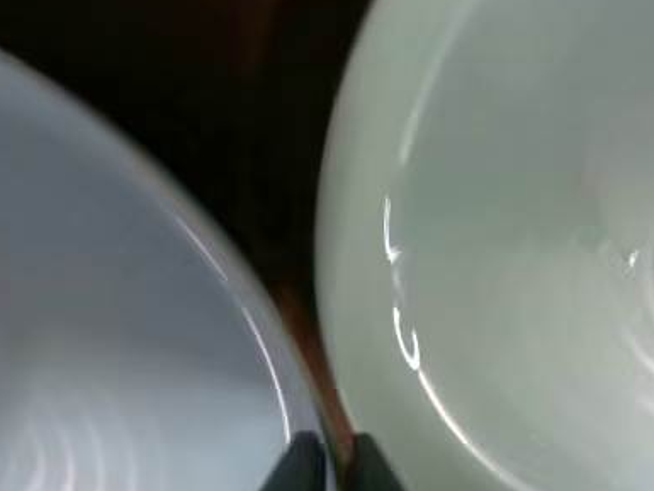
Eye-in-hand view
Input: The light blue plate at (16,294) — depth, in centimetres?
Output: 11.0 cm
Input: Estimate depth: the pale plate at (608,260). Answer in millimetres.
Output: 109 mm
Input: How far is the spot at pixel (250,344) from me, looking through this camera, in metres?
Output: 0.110 m
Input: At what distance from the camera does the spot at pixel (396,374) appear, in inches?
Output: 4.7 in
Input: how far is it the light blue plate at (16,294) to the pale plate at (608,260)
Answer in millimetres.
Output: 119 mm
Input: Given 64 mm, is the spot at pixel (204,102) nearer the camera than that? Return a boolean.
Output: False
